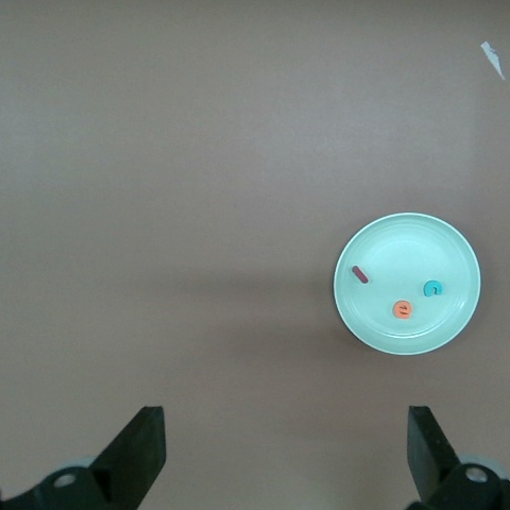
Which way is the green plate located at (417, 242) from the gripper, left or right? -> right
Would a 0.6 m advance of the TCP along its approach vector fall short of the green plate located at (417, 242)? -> no
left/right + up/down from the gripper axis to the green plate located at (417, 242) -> 0.153 m right; 0.050 m up
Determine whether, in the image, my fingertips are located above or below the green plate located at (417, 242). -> below
